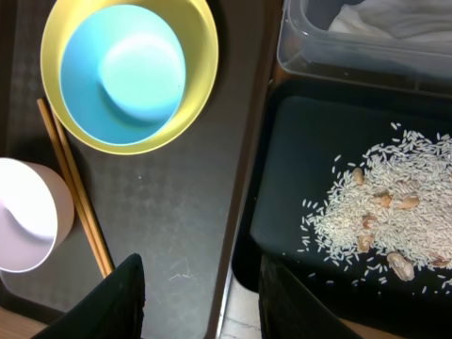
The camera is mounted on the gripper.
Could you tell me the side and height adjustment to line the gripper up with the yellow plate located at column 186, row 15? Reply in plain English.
Along its own axes, the gripper should go toward the yellow plate located at column 186, row 15 by 12 millimetres to the left and 83 millimetres up.
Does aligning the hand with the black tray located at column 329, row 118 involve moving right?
yes
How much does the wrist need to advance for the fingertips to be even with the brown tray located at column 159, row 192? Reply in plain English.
The axial distance from the jaws to the brown tray located at column 159, row 192 is 207 millimetres.
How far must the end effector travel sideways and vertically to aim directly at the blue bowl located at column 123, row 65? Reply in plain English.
Lining the jaws up with the blue bowl located at column 123, row 65 requires a translation of 77 millimetres to the left and 38 millimetres up.
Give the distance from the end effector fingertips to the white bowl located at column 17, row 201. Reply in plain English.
Measured at the fingertips, my distance to the white bowl located at column 17, row 201 is 340 millimetres.
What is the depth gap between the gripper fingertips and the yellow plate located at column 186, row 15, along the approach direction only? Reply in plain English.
The axial distance from the jaws to the yellow plate located at column 186, row 15 is 251 millimetres.
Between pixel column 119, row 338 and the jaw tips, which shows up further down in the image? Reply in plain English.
In the image, pixel column 119, row 338 appears further down.
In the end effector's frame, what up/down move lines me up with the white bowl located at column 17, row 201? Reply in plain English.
For the arm to point straight at the white bowl located at column 17, row 201, its up/down shift in the end effector's frame is 113 millimetres down.
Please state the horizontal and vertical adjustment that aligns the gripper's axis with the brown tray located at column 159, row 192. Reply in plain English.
In the gripper frame, pointing the fingers straight at the brown tray located at column 159, row 192 calls for a shift of 41 millimetres to the left and 84 millimetres down.
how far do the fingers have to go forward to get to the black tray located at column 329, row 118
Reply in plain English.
Ignoring sideways offset, the black tray located at column 329, row 118 is ahead of the fingertips along the gripper's axis by 197 millimetres.
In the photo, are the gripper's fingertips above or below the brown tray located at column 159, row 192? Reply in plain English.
The gripper's fingertips appear below the brown tray located at column 159, row 192 in the photo.
